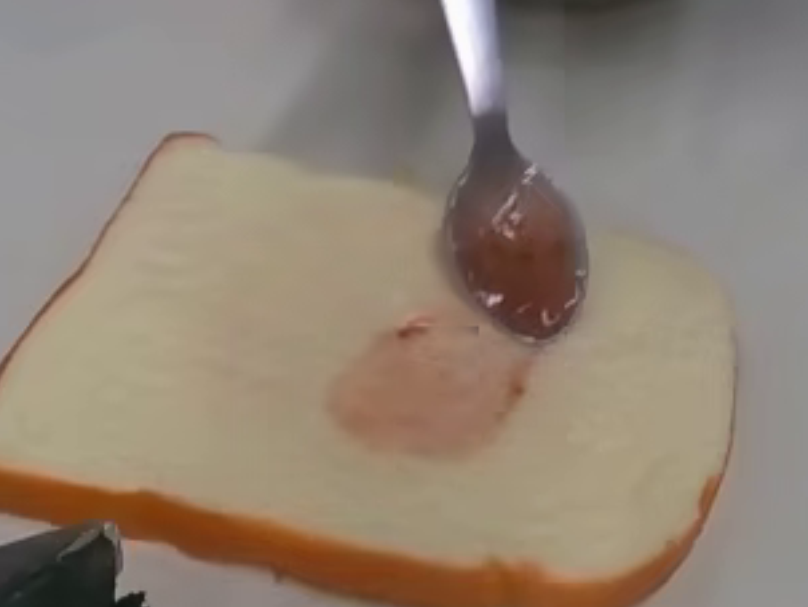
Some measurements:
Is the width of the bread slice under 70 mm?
no
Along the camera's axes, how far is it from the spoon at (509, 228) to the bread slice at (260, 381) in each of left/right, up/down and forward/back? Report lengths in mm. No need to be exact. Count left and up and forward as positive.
51, -33, -14
